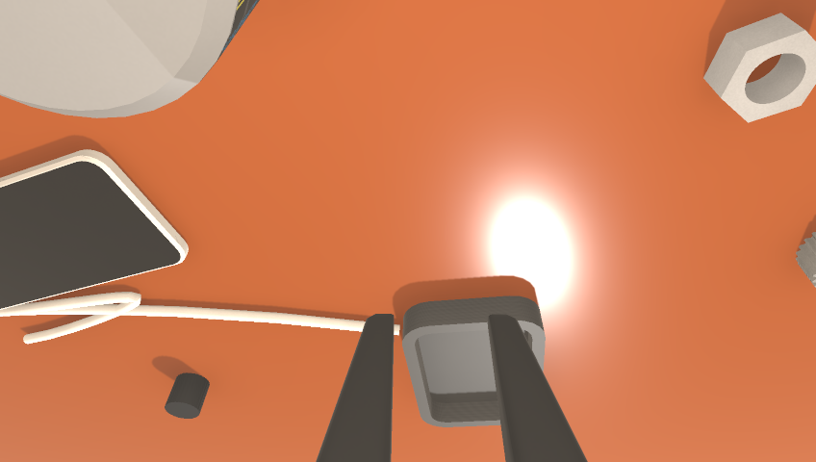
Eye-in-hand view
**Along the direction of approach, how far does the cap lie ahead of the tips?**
approximately 4.2 inches

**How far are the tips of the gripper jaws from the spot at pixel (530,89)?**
approximately 4.8 inches

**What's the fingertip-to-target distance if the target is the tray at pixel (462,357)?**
approximately 8.7 inches

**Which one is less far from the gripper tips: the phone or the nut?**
the nut

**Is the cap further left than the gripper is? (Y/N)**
Y

